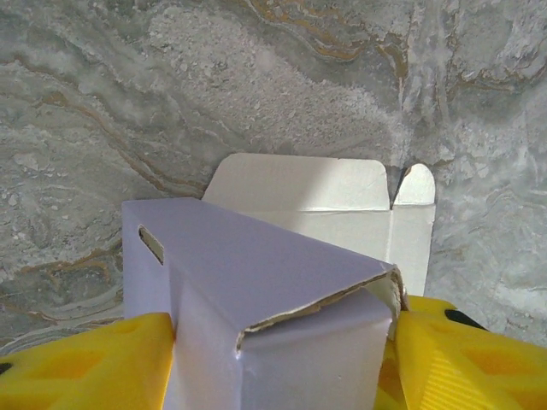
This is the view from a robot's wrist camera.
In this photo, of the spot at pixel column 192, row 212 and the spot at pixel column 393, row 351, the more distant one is the spot at pixel column 192, row 212.
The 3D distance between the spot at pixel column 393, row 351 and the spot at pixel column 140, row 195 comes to 151 mm.
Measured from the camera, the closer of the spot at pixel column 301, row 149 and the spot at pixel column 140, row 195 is the spot at pixel column 140, row 195.
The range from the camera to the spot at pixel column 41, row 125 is 165 mm.
